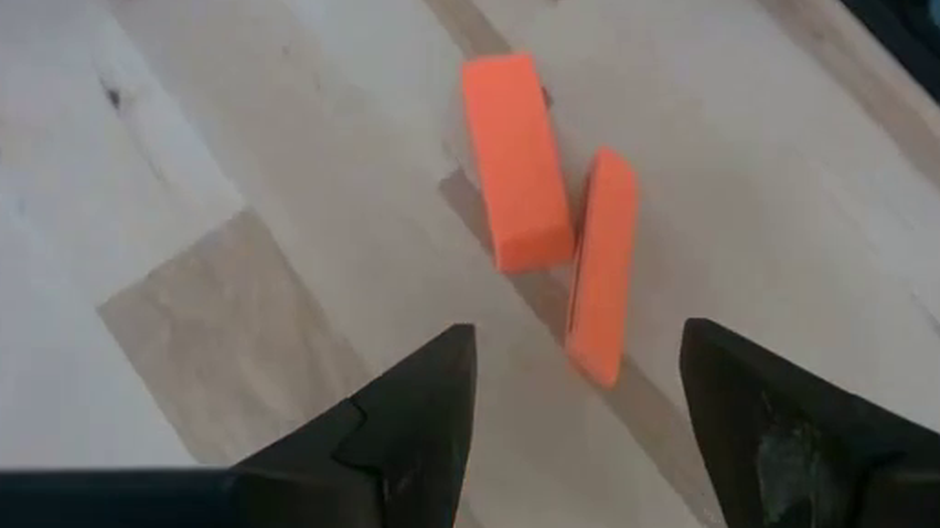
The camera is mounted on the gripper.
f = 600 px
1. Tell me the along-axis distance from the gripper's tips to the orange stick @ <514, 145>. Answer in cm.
6.3
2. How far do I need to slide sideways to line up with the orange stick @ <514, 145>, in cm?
left 1.5
